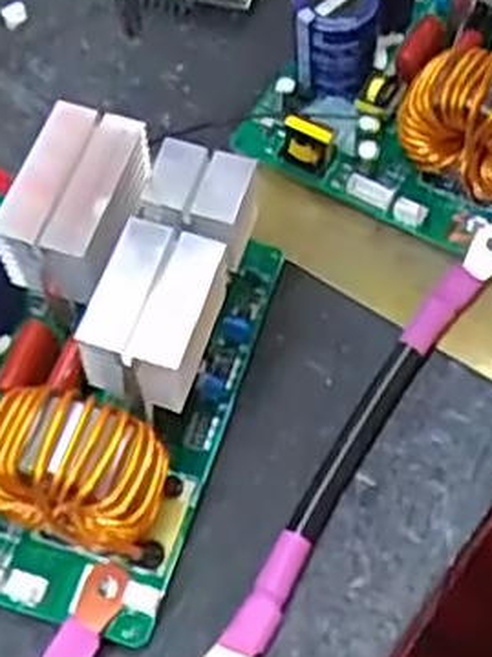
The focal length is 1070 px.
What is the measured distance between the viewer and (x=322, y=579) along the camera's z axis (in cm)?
35.9

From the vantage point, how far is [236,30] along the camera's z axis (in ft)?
1.535

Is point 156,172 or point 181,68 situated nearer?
point 156,172

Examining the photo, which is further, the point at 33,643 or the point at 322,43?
the point at 322,43

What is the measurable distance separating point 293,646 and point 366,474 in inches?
2.43

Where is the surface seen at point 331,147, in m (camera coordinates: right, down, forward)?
(0.034, -0.071, 0.413)

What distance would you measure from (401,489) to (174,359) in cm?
10.2

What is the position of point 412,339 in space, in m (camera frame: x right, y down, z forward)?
(0.060, 0.004, 0.384)

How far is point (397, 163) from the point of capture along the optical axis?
1.368 ft

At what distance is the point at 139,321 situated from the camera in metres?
0.323

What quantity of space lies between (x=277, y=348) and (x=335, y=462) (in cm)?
4.8

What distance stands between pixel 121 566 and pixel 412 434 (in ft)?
0.354

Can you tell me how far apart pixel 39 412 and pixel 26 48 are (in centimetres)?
20.8

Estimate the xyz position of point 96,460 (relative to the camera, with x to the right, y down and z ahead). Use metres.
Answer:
(-0.044, 0.038, 0.325)

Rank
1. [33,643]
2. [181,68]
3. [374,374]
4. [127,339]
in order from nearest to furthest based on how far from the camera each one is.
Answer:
[127,339] → [33,643] → [374,374] → [181,68]

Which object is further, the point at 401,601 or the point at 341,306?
the point at 341,306

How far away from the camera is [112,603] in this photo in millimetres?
349

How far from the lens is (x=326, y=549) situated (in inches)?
14.35

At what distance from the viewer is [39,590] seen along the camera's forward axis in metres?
0.353

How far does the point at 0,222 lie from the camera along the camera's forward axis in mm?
340

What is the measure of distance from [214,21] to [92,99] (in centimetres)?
6.5

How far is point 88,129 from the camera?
0.358 m

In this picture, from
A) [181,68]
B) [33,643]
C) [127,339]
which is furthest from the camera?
[181,68]
